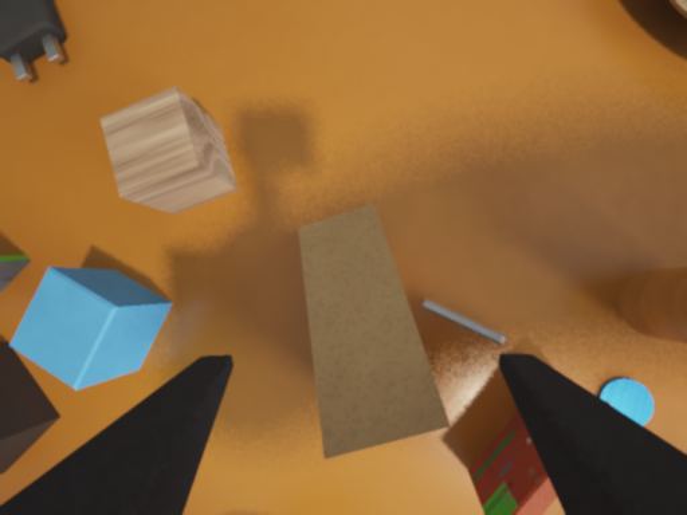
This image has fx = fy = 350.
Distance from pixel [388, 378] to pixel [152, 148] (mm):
135
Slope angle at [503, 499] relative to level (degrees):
90
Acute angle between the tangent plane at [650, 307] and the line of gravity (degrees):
0
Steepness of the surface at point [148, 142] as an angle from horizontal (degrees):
0
